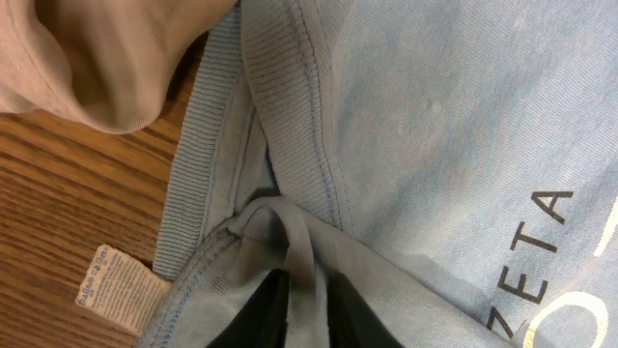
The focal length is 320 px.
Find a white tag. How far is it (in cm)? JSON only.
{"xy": [115, 289], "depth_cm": 11.2}
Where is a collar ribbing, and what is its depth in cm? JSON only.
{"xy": [198, 165], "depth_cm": 10.2}
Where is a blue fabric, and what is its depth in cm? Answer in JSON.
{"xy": [304, 261], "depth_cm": 9.5}
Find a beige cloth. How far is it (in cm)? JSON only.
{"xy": [97, 58], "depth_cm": 8.3}
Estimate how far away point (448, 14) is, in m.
0.10
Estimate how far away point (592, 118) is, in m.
0.10
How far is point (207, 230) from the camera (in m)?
0.11
